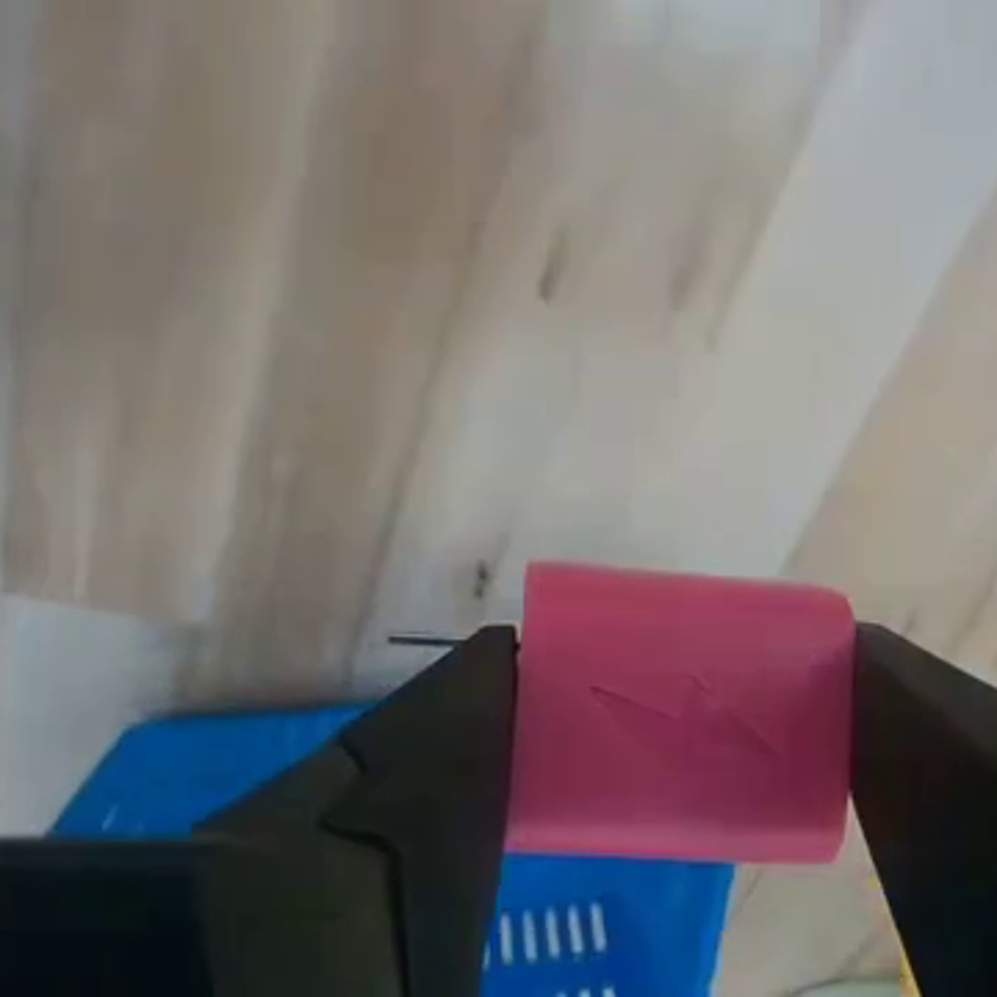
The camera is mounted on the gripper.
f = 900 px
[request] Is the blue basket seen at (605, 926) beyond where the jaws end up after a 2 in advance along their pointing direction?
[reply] Yes
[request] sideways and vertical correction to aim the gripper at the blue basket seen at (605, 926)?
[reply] 0.3 in left, 6.3 in down
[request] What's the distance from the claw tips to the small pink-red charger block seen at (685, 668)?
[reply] 0.3 in
